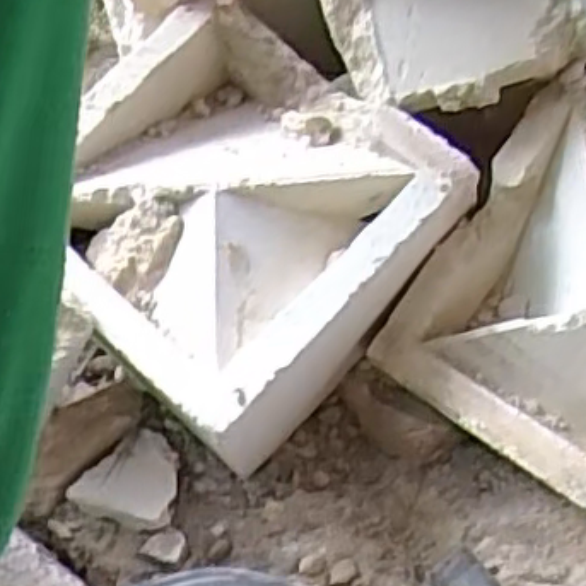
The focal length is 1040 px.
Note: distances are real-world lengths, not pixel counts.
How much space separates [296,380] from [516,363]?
4.58 inches

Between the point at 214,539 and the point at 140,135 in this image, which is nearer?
the point at 214,539

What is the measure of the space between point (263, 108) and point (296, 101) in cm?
2.1

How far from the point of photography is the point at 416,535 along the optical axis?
0.56 metres

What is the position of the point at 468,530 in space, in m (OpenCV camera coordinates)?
(0.094, 0.127, 0.559)

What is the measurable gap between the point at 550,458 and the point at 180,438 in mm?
212

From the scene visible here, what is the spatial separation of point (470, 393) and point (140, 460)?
0.606 ft

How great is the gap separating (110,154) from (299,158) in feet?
0.37

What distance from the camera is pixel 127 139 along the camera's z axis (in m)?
0.62

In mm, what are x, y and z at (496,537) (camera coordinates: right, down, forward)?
(107, 129, 553)

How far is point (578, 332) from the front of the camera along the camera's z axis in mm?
536

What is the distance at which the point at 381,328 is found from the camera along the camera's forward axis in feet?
1.91

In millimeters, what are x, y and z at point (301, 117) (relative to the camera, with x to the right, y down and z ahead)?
(5, -102, 606)

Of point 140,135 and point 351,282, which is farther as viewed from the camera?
point 140,135

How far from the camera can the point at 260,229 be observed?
57.8 cm

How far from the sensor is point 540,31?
547 mm

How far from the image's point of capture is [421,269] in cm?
58.1

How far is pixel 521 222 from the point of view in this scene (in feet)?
1.91

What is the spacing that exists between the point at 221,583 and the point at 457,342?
0.619ft

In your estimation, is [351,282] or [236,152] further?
[236,152]

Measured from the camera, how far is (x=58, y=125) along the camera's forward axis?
0.20 m
